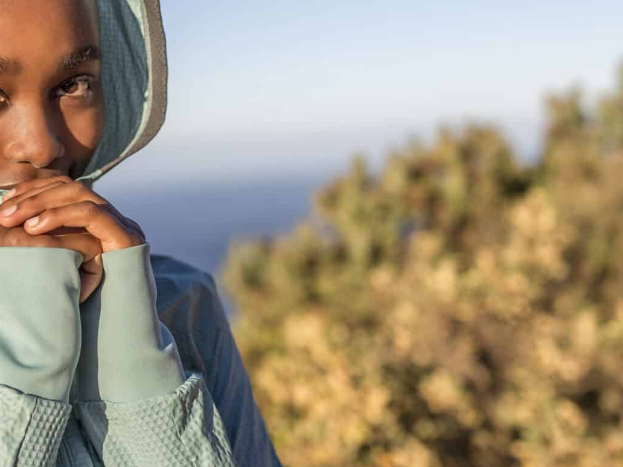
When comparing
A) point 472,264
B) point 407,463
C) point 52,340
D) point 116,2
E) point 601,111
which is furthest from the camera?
point 601,111

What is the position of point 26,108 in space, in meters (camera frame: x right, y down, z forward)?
(-0.33, -0.15, 1.21)

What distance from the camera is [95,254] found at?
3.79ft

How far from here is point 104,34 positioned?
4.77 feet

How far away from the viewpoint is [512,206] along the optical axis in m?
5.72

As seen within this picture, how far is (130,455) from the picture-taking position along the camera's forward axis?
1159mm

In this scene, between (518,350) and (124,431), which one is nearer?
(124,431)

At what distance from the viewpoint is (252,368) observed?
5.29 m

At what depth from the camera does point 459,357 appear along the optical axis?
4.28 meters

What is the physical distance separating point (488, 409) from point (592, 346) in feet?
1.52

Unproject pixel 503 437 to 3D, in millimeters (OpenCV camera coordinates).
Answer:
(732, 793, 4321)

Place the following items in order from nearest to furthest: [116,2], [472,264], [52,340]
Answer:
[52,340]
[116,2]
[472,264]

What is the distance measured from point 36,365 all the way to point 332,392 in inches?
120

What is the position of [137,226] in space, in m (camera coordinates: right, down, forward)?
(-0.20, -0.01, 1.19)

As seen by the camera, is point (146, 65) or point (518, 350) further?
point (518, 350)

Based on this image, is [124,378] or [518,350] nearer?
[124,378]

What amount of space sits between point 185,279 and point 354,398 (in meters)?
2.63

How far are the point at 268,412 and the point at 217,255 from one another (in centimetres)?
1199

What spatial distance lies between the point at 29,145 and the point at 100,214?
0.15 m

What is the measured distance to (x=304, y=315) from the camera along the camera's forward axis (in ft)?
16.0

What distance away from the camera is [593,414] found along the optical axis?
4.48m

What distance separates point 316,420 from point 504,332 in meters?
0.87

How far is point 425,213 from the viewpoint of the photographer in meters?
5.72
